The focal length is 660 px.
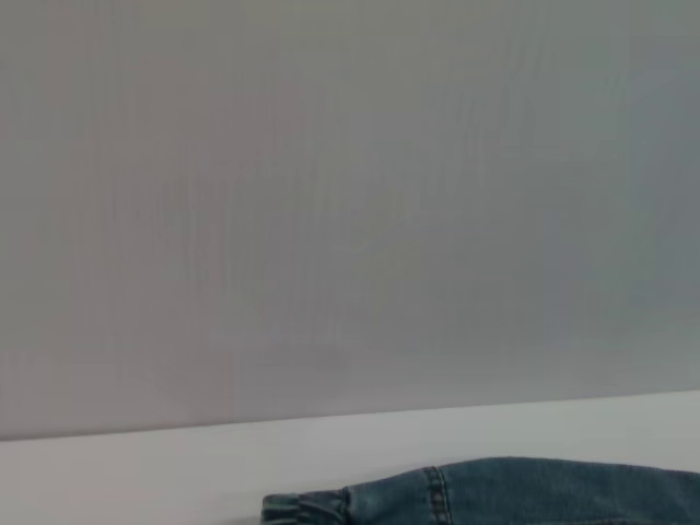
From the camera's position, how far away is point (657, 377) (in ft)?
1.490

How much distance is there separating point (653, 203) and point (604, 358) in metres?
0.110

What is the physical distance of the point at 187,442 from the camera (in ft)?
1.215

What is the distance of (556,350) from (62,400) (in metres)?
0.291

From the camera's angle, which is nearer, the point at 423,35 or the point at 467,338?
the point at 423,35

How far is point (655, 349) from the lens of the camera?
1.440ft

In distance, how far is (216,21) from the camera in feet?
0.924

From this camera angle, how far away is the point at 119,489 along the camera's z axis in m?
0.337

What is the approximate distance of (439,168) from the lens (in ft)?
1.112

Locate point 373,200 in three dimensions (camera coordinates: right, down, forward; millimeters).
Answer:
(16, -33, 341)

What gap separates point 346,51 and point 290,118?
0.128ft

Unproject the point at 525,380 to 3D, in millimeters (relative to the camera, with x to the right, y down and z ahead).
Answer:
(116, 73, 424)

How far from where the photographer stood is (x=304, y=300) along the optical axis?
362mm

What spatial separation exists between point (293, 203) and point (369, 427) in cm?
14.5

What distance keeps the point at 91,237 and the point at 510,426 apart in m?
0.262

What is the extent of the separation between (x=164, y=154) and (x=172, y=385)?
136 millimetres

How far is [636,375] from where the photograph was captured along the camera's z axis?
1.468ft

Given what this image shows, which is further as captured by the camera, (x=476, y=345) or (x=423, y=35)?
(x=476, y=345)

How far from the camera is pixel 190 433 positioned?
0.376m

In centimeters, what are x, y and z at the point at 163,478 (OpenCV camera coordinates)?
(-9.2, 11.0, 34.5)
